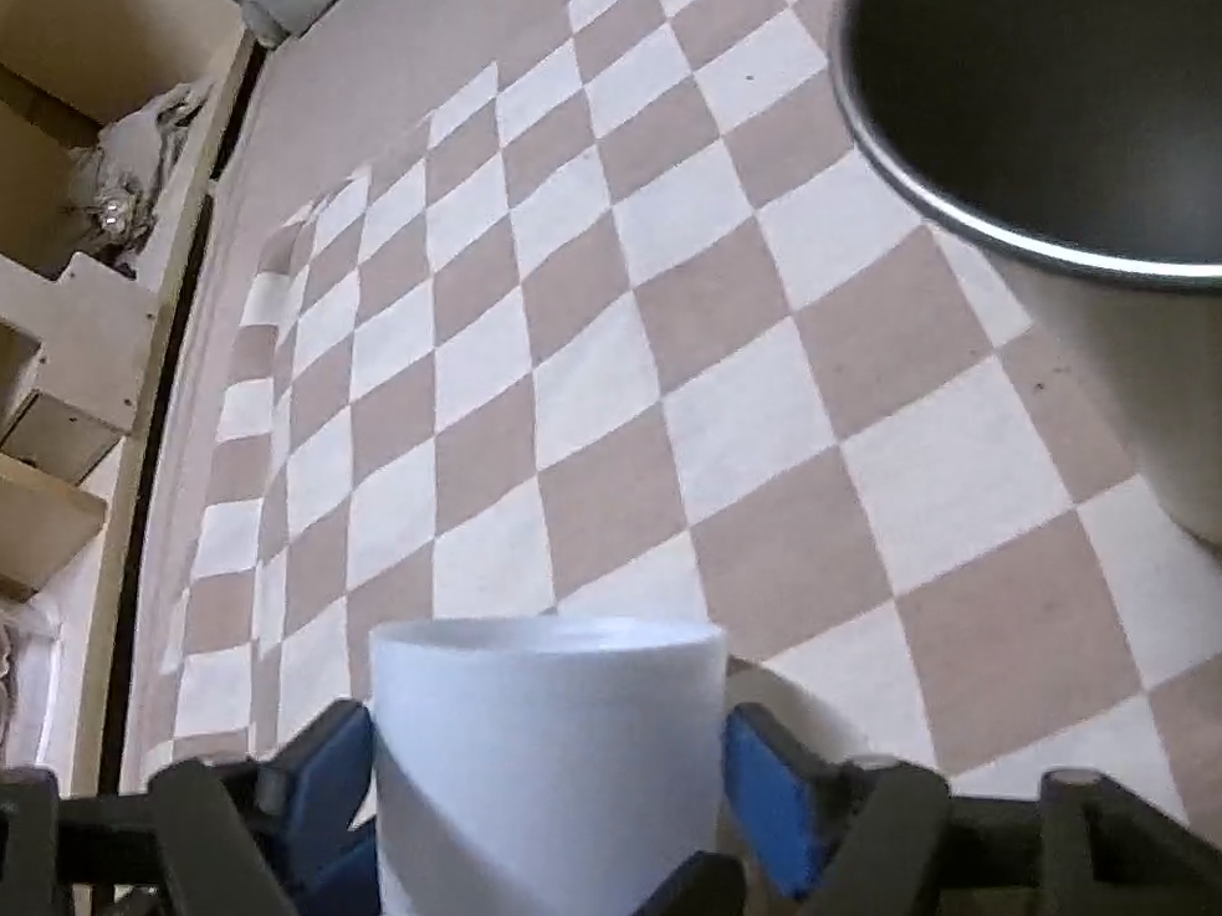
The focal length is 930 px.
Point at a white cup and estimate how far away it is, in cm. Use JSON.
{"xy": [546, 753], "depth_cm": 11.8}
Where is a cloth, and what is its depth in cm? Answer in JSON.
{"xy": [614, 338], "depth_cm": 25.6}
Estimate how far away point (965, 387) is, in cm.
17.9
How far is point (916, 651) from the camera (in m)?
0.166
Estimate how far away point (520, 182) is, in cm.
32.5
